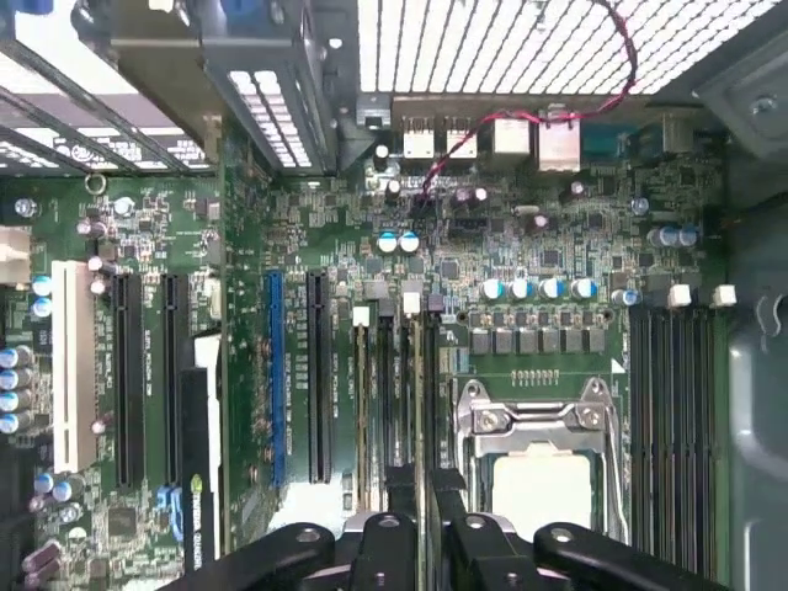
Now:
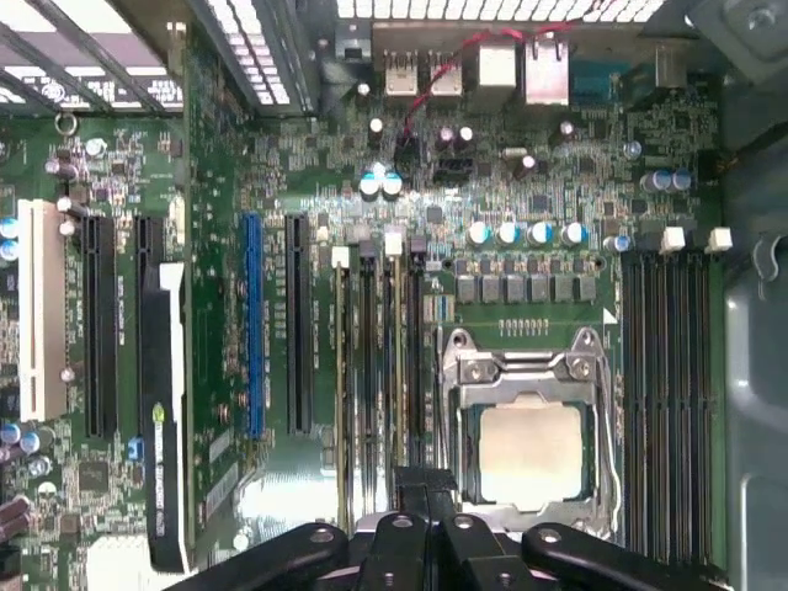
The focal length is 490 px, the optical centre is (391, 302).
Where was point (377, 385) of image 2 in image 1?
[394, 434]
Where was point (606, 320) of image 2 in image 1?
[614, 370]
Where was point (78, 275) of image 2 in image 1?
[107, 328]
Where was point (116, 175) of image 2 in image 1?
[143, 232]
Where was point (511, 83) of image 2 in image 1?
[525, 150]
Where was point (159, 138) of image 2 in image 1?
[184, 197]
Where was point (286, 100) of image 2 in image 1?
[307, 163]
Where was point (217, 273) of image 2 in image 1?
[247, 345]
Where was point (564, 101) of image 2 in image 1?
[576, 167]
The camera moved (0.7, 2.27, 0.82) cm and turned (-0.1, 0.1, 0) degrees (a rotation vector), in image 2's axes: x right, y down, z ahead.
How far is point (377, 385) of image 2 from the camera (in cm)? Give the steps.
In image 1: (394, 434)
Lens distortion: small
Without the rotation = (394, 434) rotated by (0.1, -0.1, 0) degrees = (393, 433)
Parallax in y = 433 - 385 = 48 px
Pixels from centre = 433 - 302 = 131 px
Depth = (focal length · move down - pixels from centre · move ahead) / parallax = (490 · 2.27 - 131 · 0.82) / 48 = (1112.3 - 107.42) / 48 = 1004.88 / 48 = 20.9 cm
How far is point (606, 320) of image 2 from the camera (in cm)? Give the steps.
In image 1: (614, 370)
Lens distortion: small
Without the rotation = (614, 370) rotated by (0.1, -0.1, 0) degrees = (613, 369)
Parallax in y = 369 - 320 = 49 px
Pixels from centre = 369 - 302 = 67 px
Depth = (focal length · move down - pixels from centre · move ahead) / parallax = (490 · 2.27 - 67 · 0.82) / 49 = (1112.3 - 54.94) / 49 = 1057.36 / 49 = 21.6 cm
